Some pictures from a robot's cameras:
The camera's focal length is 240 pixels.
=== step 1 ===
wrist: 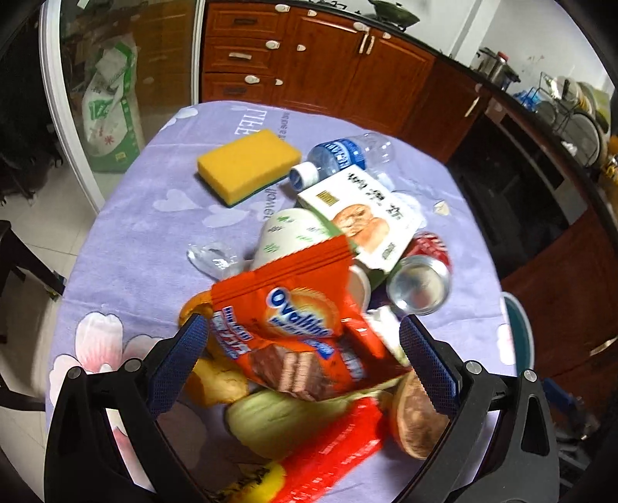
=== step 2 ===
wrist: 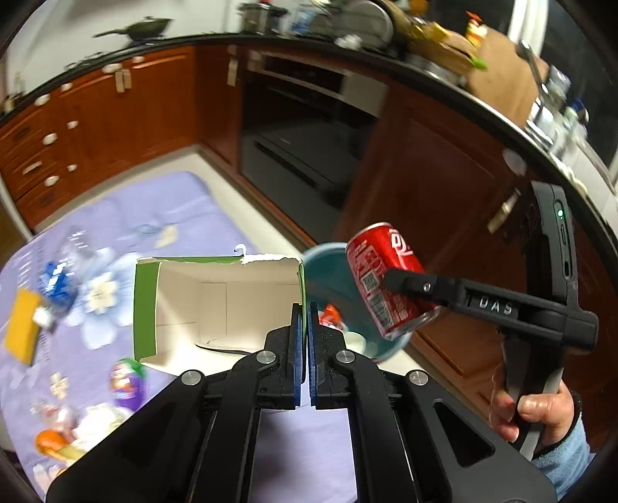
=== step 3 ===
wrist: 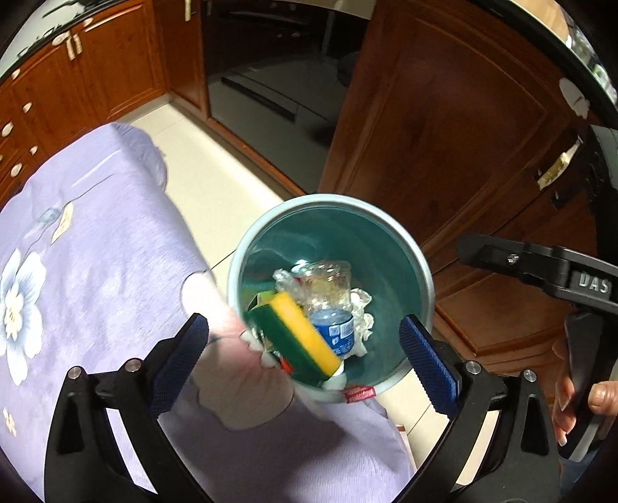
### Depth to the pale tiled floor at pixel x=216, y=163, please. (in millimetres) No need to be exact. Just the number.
852

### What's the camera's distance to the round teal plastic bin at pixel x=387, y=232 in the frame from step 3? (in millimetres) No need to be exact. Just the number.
292

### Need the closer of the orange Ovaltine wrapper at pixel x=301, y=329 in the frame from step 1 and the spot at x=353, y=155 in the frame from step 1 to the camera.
orange Ovaltine wrapper at pixel x=301, y=329 in the frame from step 1

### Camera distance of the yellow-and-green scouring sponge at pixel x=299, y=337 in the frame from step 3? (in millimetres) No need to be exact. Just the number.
234

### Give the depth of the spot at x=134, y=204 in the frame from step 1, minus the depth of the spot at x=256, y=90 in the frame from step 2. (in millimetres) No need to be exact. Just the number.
-484

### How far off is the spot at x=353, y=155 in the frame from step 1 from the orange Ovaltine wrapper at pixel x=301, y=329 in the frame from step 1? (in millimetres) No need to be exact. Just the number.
228

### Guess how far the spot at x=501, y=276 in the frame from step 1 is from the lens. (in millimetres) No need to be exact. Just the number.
580

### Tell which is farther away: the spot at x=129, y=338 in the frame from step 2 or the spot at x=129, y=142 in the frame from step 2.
spot at x=129, y=142 in the frame from step 2

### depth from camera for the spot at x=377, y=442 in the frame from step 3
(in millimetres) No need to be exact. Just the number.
165

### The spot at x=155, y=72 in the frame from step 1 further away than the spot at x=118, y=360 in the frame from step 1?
yep

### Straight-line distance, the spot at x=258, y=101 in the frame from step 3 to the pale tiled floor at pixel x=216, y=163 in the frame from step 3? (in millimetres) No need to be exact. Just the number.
370

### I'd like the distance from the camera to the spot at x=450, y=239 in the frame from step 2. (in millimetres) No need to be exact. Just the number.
473

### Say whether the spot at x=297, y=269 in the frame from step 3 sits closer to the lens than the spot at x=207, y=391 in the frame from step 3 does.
nope

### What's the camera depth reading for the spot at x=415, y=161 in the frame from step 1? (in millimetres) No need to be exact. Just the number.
417

